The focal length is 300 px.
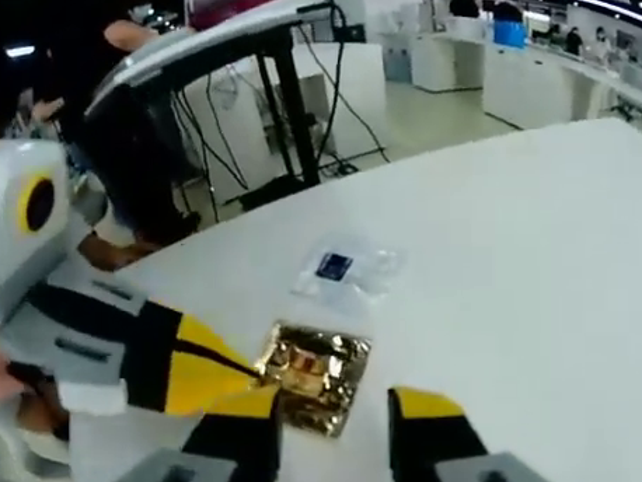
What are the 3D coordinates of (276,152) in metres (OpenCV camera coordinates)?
(-0.270, -0.545, 1.727)

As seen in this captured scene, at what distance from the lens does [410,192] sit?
0.885 feet

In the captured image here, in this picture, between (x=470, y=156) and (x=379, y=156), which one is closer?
(x=470, y=156)

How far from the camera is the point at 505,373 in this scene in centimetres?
13.0

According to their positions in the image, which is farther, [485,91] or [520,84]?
[485,91]

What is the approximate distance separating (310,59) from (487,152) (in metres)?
1.62

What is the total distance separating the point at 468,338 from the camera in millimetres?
152

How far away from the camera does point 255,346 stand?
0.18 m

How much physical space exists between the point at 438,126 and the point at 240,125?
1595mm

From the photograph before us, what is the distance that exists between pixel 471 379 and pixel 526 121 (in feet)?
8.70

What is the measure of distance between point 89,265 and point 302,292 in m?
0.14

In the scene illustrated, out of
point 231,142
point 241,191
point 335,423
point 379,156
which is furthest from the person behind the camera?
point 379,156

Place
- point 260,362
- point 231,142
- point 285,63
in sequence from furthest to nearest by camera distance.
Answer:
point 231,142 → point 285,63 → point 260,362

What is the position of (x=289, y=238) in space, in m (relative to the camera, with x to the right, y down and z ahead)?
(-0.027, -0.002, 0.249)

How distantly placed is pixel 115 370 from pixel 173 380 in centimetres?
2.6

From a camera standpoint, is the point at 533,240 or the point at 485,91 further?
the point at 485,91

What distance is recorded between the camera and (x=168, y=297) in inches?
8.75

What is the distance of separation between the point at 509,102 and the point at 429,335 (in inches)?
107.39

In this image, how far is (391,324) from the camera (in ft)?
0.56

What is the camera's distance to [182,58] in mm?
185

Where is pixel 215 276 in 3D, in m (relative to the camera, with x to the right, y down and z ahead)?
(-0.088, 0.029, 0.231)

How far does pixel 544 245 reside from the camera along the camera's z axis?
19.0cm

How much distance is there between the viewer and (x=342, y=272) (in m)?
0.21
